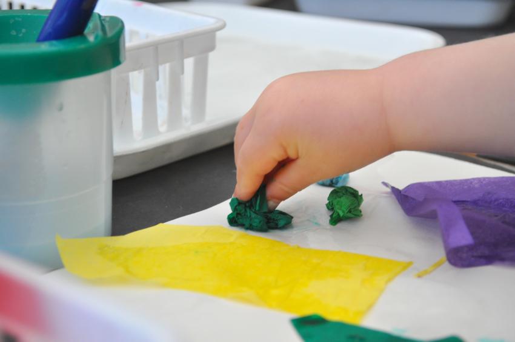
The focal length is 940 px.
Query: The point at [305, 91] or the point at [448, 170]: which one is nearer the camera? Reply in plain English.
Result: Going with the point at [305, 91].
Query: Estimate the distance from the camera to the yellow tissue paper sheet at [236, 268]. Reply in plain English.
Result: I'd estimate 0.343 meters.
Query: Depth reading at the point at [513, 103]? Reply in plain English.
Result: Around 0.341 meters.
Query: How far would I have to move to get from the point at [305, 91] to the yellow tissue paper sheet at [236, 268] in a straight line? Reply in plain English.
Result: The distance is about 0.073 meters.
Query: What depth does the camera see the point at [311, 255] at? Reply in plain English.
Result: It's 0.353 meters away.
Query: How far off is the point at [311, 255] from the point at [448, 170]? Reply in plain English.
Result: Approximately 0.108 meters.
